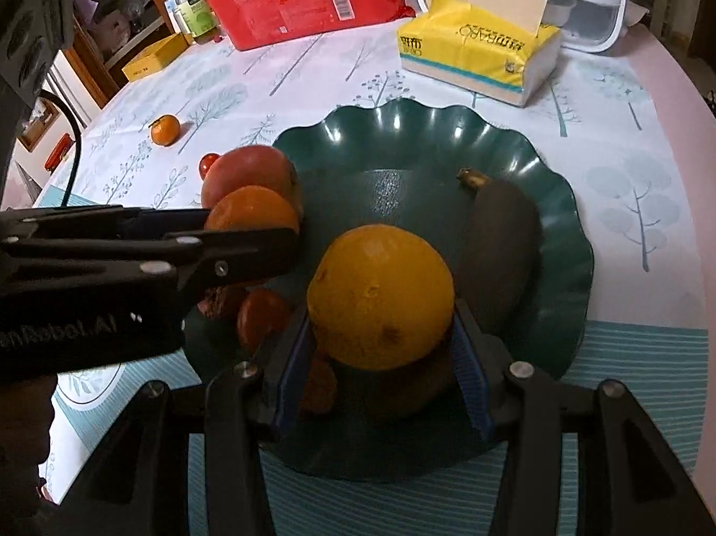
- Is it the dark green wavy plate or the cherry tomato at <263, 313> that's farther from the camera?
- The dark green wavy plate.
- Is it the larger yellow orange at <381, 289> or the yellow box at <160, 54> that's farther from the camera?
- The yellow box.
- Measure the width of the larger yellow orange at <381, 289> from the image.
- 4.7 centimeters.
